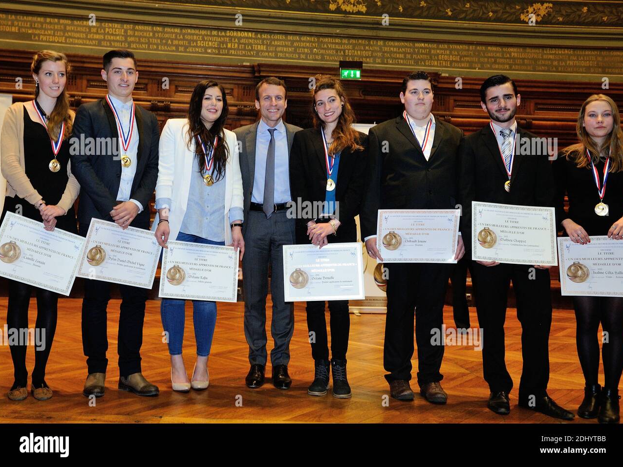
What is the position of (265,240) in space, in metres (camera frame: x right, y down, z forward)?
(-0.27, 0.04, 3.13)

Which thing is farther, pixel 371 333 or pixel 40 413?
pixel 371 333

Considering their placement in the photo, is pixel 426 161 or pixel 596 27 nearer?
pixel 426 161

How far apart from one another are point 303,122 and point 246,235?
518cm

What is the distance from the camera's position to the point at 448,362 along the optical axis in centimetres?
383

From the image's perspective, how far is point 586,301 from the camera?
2729mm

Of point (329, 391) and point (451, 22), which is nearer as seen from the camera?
point (329, 391)

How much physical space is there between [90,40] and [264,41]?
252cm

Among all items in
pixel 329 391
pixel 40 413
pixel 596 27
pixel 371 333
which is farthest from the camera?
pixel 596 27

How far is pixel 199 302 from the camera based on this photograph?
9.85 feet

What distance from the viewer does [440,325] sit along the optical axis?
2905 millimetres

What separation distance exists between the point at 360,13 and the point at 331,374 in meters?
6.74

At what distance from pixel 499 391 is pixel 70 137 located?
2557 mm

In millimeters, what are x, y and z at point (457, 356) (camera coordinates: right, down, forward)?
(1082, 917, 4009)

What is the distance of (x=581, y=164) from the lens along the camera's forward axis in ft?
8.90

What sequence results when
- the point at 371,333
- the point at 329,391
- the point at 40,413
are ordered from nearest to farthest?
1. the point at 40,413
2. the point at 329,391
3. the point at 371,333

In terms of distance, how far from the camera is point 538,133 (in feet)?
26.5

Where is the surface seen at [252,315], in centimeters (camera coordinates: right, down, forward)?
(-34, 48, 314)

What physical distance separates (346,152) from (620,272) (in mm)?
1490

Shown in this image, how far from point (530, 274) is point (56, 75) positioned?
2650mm

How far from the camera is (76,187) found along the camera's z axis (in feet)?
9.33

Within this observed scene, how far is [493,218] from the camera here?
2.69 m
